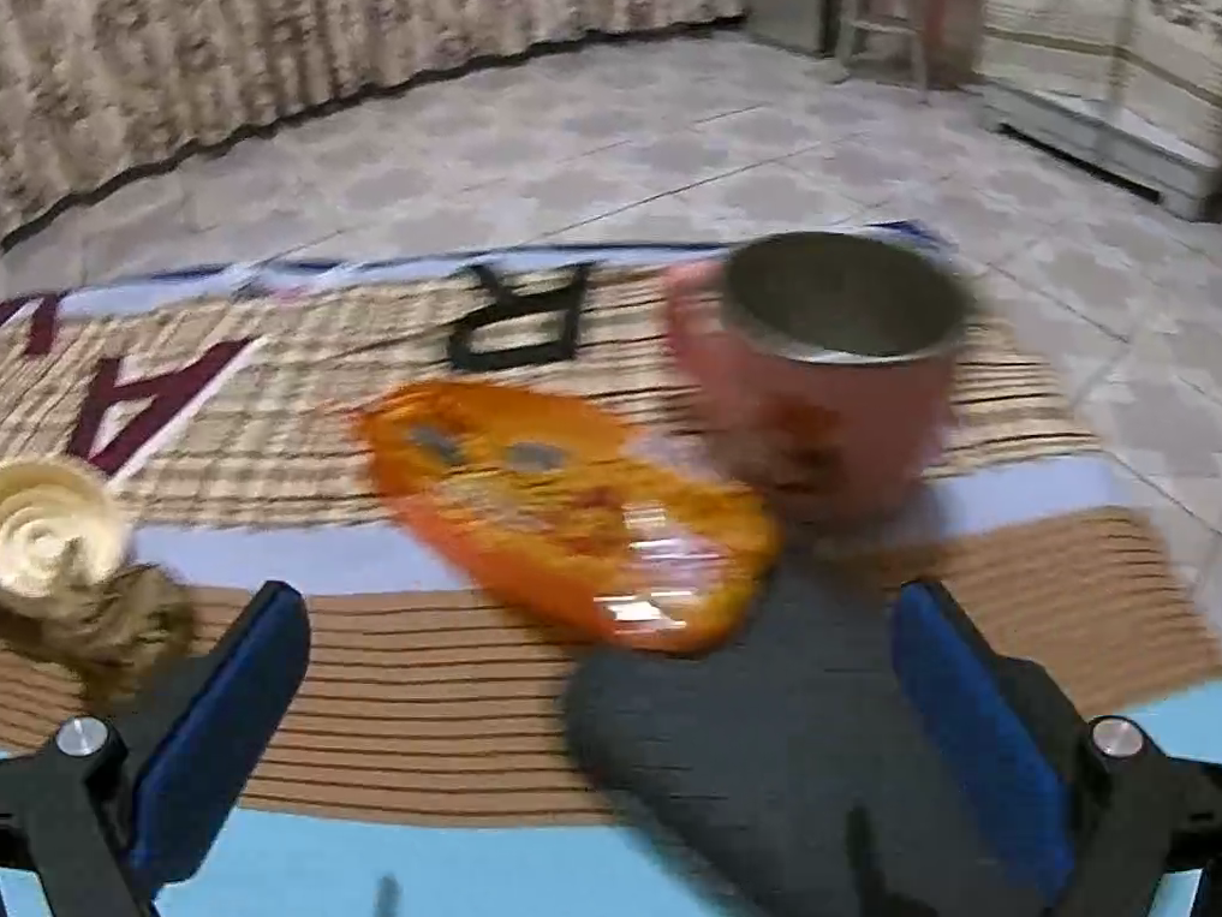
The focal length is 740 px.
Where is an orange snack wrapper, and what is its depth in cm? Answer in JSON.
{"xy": [556, 505], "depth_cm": 20.7}
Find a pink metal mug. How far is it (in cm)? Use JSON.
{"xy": [804, 386], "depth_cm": 17.6}
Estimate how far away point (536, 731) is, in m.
0.169
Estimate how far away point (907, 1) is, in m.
2.138
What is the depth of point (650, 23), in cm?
258.8
